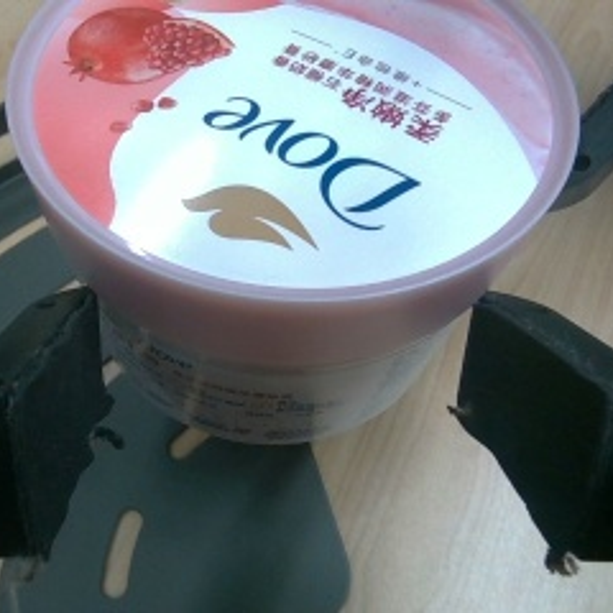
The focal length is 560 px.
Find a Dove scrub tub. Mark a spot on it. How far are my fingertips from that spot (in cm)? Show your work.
Where the fingertips would meet: pixel (279, 344), depth ~ 11.4 cm
Dove scrub tub: pixel (295, 159), depth ~ 7.5 cm
Ahead = object depth - fingertip depth = 7.5 - 11.4 = -3.9 cm
Right of the fingertips ~ -0.1 cm
Down from the fingertips ~ -2.7 cm
Total distance = sqrt(ahead**2 + right**2 + down**2) = sqrt((-3.9)**2 + (-0.1)**2 + (-2.7)**2) = 4.7 cm
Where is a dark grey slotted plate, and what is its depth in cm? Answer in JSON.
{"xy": [238, 552], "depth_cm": 17.0}
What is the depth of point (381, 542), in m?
0.171
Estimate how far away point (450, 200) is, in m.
0.072
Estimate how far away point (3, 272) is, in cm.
23.0
